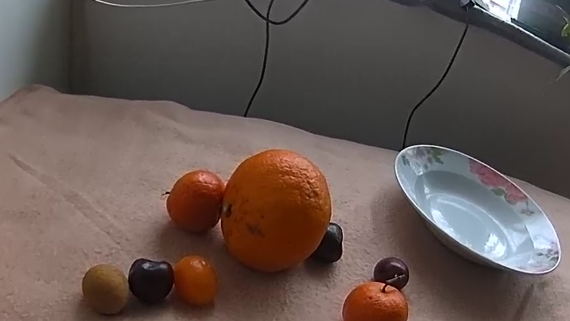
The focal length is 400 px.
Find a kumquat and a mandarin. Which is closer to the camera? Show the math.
Kumquat: pixel (195, 281), depth ≈ 21.3 cm
Mandarin: pixel (195, 201), depth ≈ 24.5 cm
Compare the depths: 21.3 < 24.5
Answer: kumquat
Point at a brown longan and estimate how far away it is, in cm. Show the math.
Pixel: (106, 288)
Opposite edges: (105, 263), (105, 315)
Span in the image = 315 − 263 = 52 px
Actual span ≈ 2.7 cm
Distance from the camera = focal length × actual span / span in the image = 400 × 2.7 / 52 = 20.8 cm
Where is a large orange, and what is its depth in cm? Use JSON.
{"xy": [276, 211], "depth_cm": 21.1}
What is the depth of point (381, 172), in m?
0.367
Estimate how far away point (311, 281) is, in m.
0.245
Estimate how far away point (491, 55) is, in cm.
46.1
